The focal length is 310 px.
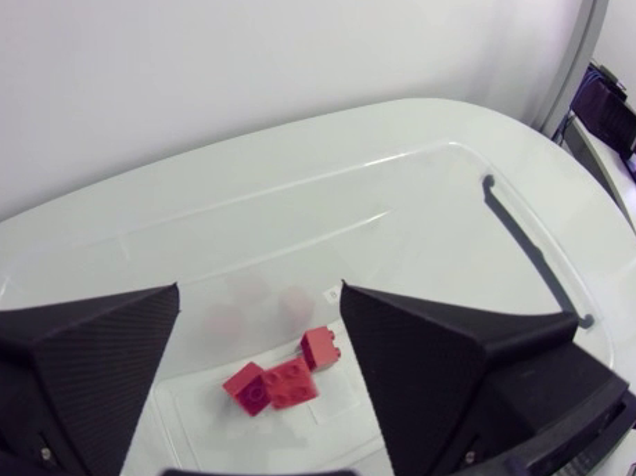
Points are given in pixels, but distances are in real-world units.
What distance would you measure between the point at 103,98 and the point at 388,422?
15.43 inches

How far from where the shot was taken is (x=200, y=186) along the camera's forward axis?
0.361 metres

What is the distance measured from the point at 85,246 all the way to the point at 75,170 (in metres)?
0.318

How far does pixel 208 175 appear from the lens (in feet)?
1.226

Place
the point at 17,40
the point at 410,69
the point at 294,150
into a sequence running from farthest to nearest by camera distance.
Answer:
the point at 410,69, the point at 294,150, the point at 17,40

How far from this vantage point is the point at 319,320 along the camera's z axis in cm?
27.1

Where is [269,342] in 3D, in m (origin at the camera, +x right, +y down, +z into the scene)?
(-0.038, 0.089, 0.255)

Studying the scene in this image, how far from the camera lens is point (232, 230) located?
5.53 inches

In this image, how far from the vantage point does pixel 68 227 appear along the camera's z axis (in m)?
0.291

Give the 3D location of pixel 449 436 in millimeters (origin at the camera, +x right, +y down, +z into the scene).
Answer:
(31, 43, 54)

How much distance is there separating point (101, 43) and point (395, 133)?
446 mm

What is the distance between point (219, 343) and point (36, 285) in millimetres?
141

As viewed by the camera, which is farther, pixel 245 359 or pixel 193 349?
pixel 245 359

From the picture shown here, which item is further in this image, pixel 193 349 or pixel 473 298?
pixel 473 298

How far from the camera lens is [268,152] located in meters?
0.416

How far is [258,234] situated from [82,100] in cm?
29.9

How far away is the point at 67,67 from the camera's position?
21.5 centimetres

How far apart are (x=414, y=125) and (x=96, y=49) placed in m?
0.503

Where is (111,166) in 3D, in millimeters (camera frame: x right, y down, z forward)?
(-276, -94, 349)

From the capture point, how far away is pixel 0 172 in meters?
0.234

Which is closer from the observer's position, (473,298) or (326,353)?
(326,353)

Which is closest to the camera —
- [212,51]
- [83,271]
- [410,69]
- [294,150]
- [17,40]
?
[83,271]

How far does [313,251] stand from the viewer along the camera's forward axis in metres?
0.184
